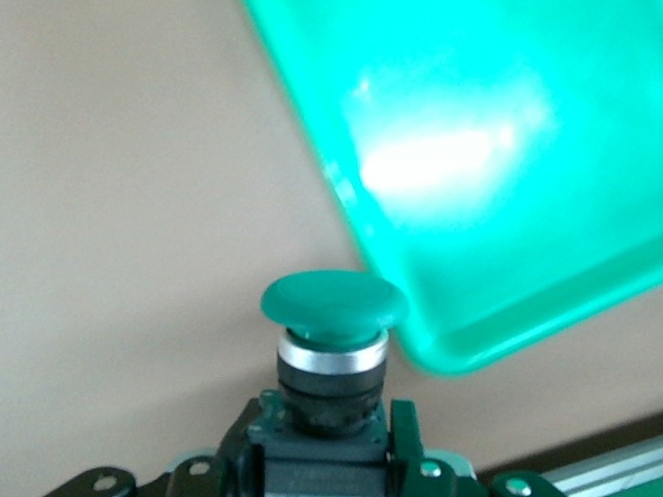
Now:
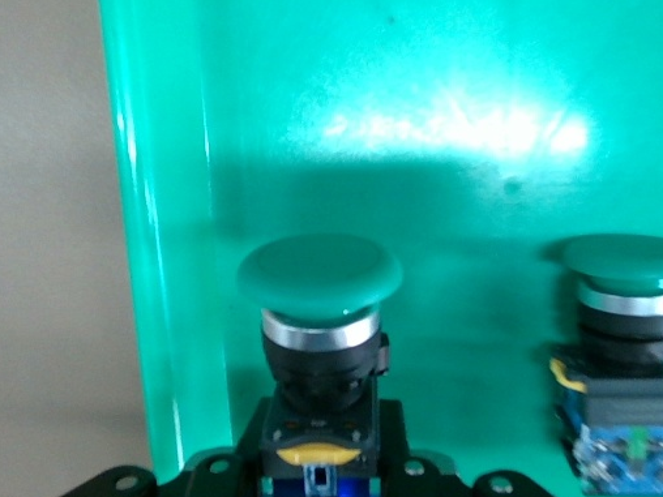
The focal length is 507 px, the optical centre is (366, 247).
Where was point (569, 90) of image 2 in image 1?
out of view
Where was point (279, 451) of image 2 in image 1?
moved
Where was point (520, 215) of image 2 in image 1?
[512, 52]
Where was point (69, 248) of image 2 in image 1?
[264, 178]
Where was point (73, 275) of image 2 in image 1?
[272, 194]
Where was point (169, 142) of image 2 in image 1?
[311, 82]
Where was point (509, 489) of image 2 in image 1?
on the gripper
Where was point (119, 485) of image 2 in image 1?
on the gripper
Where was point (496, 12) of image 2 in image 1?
out of view
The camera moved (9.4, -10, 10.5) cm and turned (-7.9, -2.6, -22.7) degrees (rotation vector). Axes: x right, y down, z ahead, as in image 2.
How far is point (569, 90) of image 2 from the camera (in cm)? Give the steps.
Same point in image 1: out of view, so can't triangulate
Estimated depth: about 16.8 cm
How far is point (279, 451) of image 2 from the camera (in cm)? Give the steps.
Same point in image 1: it moved, so can't triangulate
Estimated depth: about 11.6 cm
